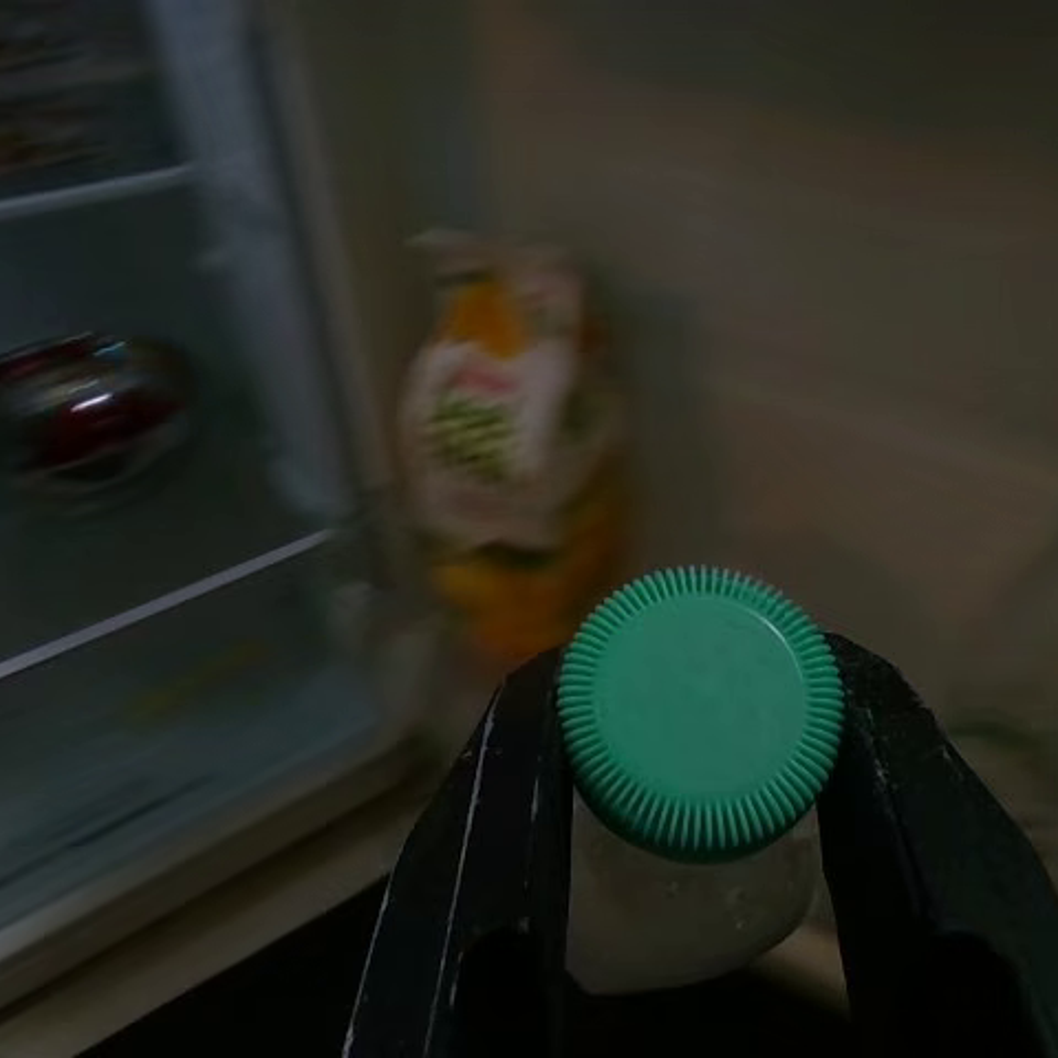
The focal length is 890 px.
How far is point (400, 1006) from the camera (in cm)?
6.3
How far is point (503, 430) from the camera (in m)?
0.328
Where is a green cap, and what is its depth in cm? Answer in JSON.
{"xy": [697, 710], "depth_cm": 8.6}
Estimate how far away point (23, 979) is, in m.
0.515
